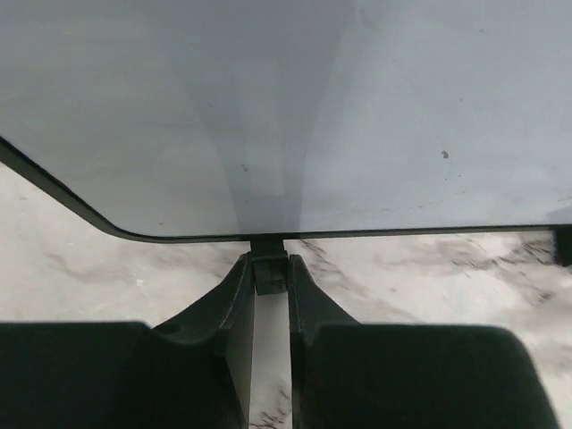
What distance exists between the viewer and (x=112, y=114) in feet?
0.25

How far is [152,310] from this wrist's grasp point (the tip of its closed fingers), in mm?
56

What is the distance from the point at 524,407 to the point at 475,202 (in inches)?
4.13

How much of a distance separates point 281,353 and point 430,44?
13.2 cm

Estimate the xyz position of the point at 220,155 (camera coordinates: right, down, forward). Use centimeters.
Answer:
(-1.8, -1.6, 9.0)

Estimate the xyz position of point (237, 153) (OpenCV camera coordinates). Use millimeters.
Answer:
(-13, -17, 89)

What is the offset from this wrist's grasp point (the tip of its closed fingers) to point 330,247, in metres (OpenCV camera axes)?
(0.025, -0.006, 0.006)

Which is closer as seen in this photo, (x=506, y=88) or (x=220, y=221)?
(x=506, y=88)

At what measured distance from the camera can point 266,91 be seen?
70 mm

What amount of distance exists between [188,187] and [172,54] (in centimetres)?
4.9

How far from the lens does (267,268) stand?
14.3 centimetres

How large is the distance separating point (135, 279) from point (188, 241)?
1.13 inches

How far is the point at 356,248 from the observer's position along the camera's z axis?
15.6 cm

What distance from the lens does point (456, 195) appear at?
11.5 cm

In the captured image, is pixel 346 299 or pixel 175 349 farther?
pixel 346 299

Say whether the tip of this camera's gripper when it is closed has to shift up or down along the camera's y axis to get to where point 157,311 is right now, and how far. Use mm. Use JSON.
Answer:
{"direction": "down", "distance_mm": 21}

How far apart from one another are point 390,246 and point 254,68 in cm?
11.3

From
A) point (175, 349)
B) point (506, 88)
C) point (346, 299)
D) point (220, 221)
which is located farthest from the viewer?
point (346, 299)

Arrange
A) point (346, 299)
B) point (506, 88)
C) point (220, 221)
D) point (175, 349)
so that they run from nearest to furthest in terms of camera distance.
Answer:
point (175, 349), point (506, 88), point (220, 221), point (346, 299)

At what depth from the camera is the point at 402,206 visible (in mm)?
122

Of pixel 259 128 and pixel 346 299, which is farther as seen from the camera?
pixel 346 299

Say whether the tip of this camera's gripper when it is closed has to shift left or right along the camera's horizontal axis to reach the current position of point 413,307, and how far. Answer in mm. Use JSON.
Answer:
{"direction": "right", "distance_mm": 63}

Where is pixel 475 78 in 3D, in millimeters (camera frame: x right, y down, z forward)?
(36, -28, 68)

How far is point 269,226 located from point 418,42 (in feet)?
0.29

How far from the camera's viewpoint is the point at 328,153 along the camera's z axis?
0.09 metres

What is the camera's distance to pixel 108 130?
8.1cm

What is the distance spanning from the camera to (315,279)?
155mm
